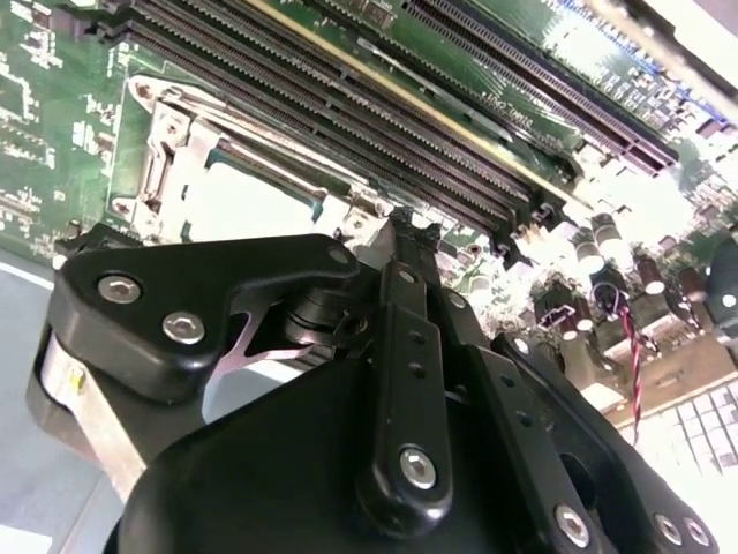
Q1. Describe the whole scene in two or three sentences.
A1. A black mechanical gripper with silver screws reaches over a green circuit board. The board has long dark slots, a metal-framed socket and many small components, and a twisted red wire runs along the right side. Bright light washes out parts of the view.

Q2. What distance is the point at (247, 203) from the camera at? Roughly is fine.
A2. approximately 16 cm

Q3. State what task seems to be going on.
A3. A robotic gripper seems to be working on a computer motherboard near its metal-framed socket.

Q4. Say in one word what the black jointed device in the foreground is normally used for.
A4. Gripping

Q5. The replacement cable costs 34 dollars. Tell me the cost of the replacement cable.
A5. 34 dollars

